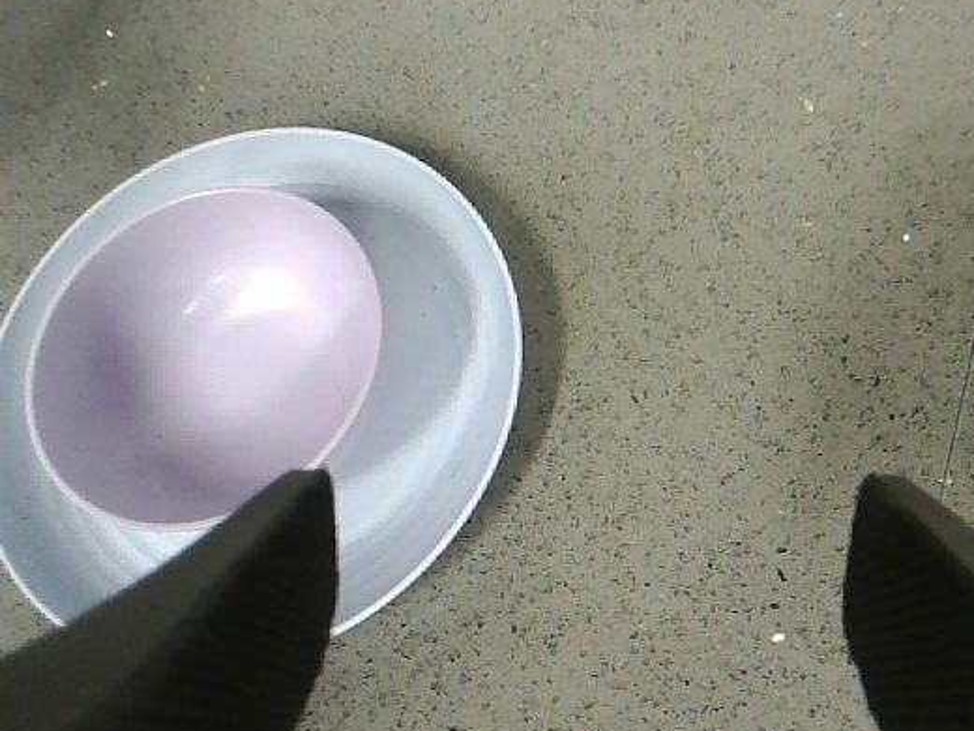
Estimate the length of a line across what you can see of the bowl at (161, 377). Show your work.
Physical size: about 13.2 cm
Endpoints: (36, 446), (368, 265)
Size in pixels = sqrt((368 - 36)^2 + (446 - 265)^2) = 378 px
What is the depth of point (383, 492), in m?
0.366
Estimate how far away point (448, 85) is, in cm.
45.2
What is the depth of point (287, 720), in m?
0.102
